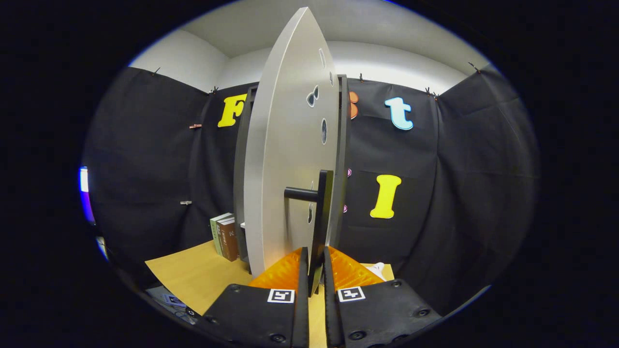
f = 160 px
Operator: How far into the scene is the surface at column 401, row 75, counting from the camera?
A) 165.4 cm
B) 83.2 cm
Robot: B) 83.2 cm
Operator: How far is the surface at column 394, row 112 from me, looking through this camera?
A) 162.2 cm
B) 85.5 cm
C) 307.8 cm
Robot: B) 85.5 cm
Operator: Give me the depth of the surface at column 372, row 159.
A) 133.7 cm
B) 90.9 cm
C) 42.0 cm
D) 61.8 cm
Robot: B) 90.9 cm
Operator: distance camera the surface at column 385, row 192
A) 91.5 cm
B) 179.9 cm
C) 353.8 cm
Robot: A) 91.5 cm
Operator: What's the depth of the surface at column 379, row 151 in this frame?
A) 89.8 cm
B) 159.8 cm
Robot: A) 89.8 cm
